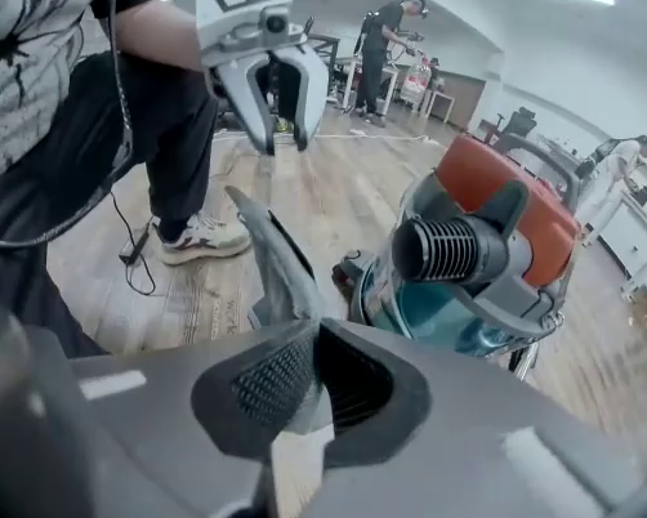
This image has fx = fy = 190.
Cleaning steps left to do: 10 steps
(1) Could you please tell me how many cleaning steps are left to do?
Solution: There are 10 steps left to do.
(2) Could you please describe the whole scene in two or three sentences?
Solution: A gripper's view shows a room with a wood-look floor, where a machine with an orange-red top and a clear, bluish container stands on the right. A person in dark trousers is close by on the left, near a second gripper at the top. Other people are working at tables in the background.
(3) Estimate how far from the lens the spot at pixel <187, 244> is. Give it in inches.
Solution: approximately 18.0 inches
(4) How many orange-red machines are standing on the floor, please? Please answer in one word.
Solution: One
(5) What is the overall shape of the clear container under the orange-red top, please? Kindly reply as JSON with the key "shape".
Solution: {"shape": "cylindrical"}
